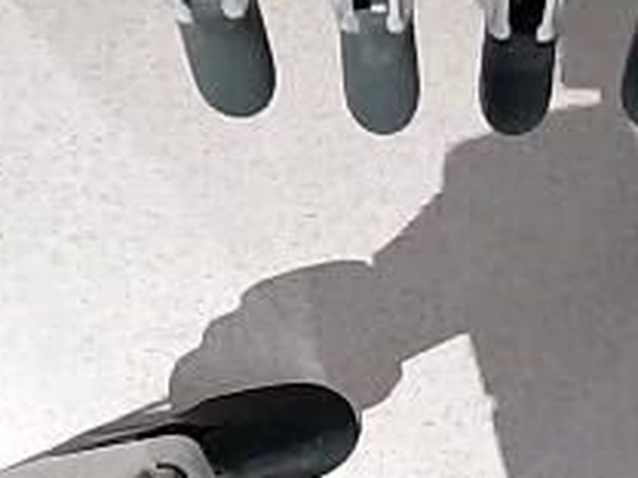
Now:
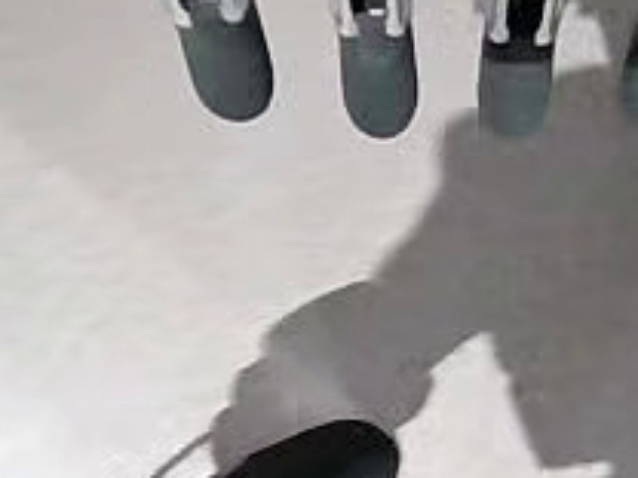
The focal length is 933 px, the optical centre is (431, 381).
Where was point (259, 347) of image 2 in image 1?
[240, 298]
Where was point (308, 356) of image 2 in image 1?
[288, 316]
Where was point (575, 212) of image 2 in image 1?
[575, 225]
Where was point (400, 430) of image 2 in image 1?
[367, 411]
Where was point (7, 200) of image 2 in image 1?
[17, 98]
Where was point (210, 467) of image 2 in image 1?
[165, 402]
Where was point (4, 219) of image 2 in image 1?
[11, 116]
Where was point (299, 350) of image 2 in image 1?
[280, 308]
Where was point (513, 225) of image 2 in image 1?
[513, 224]
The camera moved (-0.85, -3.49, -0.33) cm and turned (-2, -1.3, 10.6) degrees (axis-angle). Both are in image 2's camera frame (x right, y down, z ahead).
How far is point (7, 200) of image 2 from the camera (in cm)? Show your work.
Match in image 1: (17, 98)
Lens distortion: too large to triangulate
Depth ≈ 60.6 cm
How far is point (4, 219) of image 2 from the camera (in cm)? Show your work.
Match in image 1: (11, 116)
Lens distortion: small
With the camera's turn undone = (11, 116) rotated by (2, 1.3, -10.6) degrees = (-12, 164)
Shift in y = 164 − 219 = -55 px
Pixels from centre = 164 − 381 = -217 px
Depth = (focal length × move down − pixels from centre × move ahead) ÷ shift = (933 × (-3.49) − (-217) × (-0.33)) ÷ (-55) = (-3256.17 − 71.61) ÷ (-55) = -3327.78 ÷ (-55) = 60.5 cm
